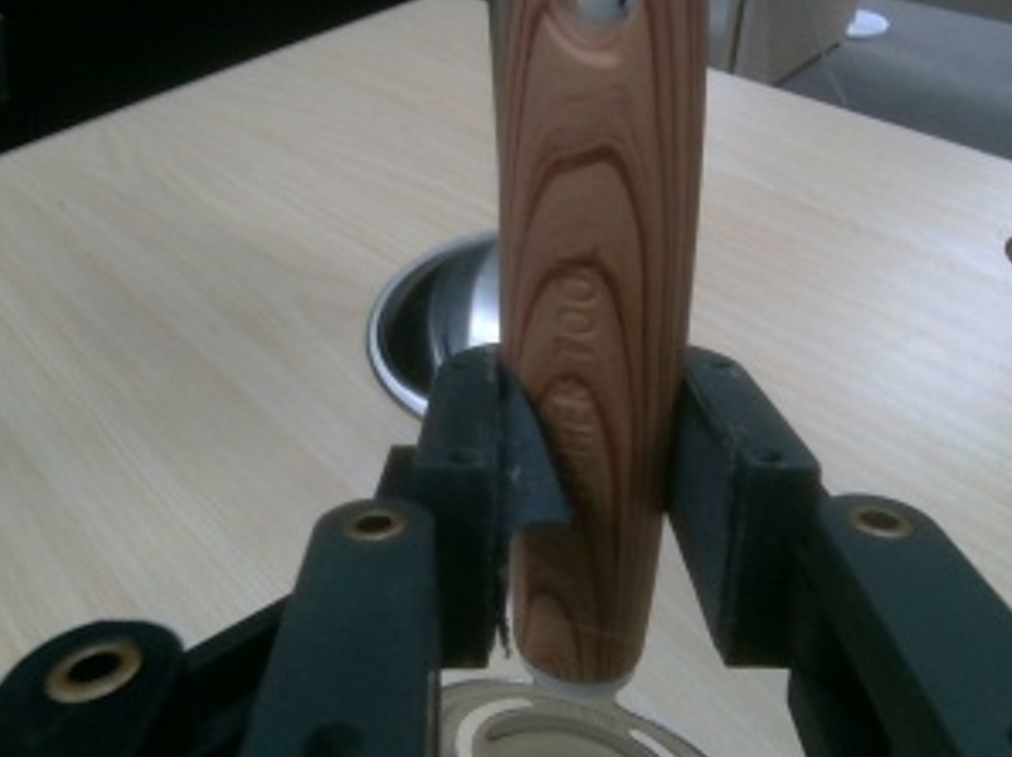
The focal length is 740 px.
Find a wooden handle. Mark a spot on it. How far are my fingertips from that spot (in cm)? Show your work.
Where the fingertips would meet: at (572, 412), depth ≈ 11.2 cm
Wooden handle: at (599, 83), depth ≈ 7.7 cm
Ahead = object depth - fingertip depth = 7.7 - 11.2 = -3.5 cm
Right of the fingertips ≈ 0.0 cm
Down from the fingertips ≈ -3.7 cm
Total distance = √(ahead² + right² + down²) = √((-3.5)² + 0.0² + (-3.7)²) = 5.1 cm
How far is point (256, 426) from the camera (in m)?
0.32
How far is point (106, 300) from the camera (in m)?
0.38
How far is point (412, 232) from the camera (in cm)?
40.9
